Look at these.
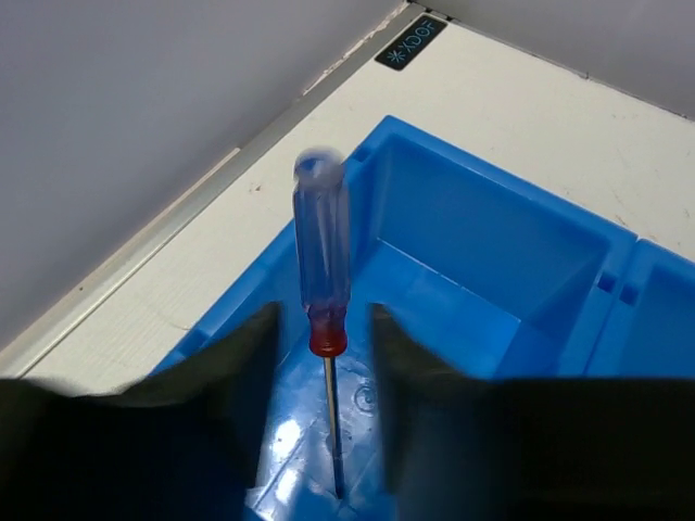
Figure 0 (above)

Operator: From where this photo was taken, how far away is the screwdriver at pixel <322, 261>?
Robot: Around 0.121 metres
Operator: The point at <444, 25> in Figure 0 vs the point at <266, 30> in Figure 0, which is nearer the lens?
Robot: The point at <266, 30> in Figure 0
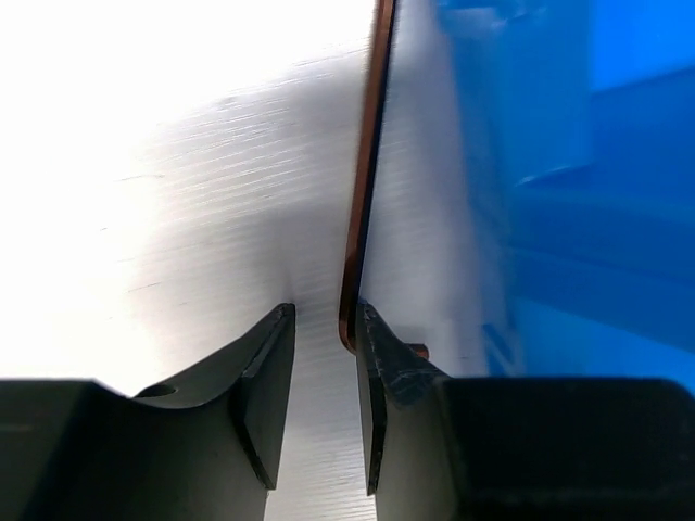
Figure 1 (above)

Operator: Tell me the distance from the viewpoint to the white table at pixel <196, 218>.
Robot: Around 0.134 metres
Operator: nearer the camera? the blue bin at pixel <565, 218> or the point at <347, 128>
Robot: The blue bin at pixel <565, 218>
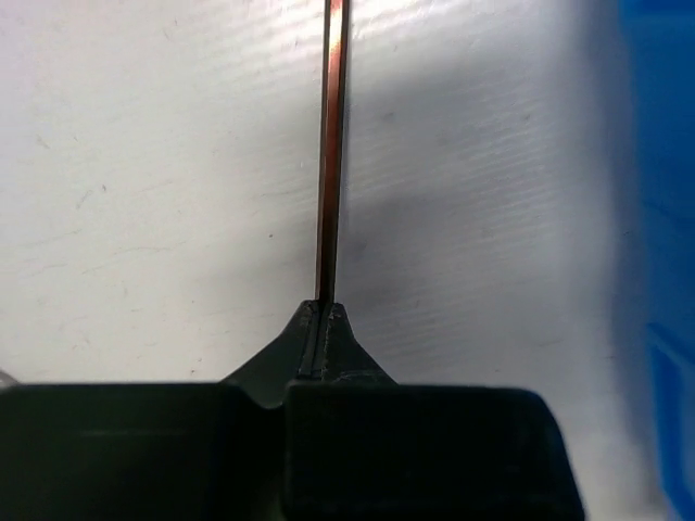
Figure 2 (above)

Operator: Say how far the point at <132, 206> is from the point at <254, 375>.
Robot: Around 0.101 metres
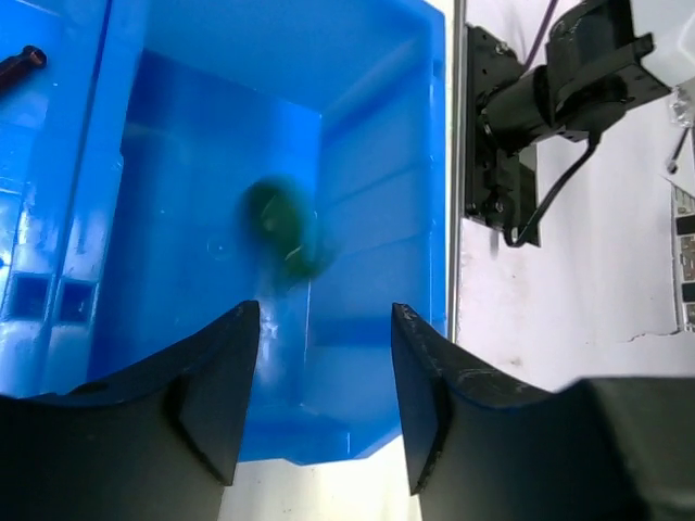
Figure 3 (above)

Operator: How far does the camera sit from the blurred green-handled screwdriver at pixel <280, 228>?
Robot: Around 0.279 metres
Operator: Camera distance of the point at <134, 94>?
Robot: Around 0.239 metres
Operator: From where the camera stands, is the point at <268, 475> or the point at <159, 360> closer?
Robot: The point at <159, 360>
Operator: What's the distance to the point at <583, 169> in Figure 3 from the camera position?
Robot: Around 0.522 metres
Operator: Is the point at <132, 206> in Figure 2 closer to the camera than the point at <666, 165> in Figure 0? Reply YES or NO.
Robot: YES
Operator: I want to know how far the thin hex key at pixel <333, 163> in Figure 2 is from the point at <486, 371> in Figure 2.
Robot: Around 0.101 metres
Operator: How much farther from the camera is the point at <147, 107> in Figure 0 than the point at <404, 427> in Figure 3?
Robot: 0.189 metres
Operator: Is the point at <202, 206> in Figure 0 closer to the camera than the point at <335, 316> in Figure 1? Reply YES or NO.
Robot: NO
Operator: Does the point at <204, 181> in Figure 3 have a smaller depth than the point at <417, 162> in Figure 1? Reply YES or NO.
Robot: NO
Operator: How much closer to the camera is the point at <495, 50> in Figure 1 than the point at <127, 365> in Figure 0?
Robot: 0.218 metres
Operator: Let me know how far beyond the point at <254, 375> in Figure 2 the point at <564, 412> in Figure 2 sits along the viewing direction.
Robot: Around 0.088 metres
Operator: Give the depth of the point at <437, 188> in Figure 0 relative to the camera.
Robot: Around 0.263 metres
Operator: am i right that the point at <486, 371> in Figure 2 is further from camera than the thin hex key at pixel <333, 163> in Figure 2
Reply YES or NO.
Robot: YES
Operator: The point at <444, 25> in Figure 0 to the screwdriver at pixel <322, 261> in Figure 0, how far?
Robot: Around 0.472 metres
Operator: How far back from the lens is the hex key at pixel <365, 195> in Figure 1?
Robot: Around 0.132 metres
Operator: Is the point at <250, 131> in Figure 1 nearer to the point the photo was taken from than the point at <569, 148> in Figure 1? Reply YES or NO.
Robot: NO
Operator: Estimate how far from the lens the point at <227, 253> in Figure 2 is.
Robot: Around 0.158 metres
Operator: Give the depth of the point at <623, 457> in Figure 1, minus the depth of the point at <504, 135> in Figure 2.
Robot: -0.097 metres
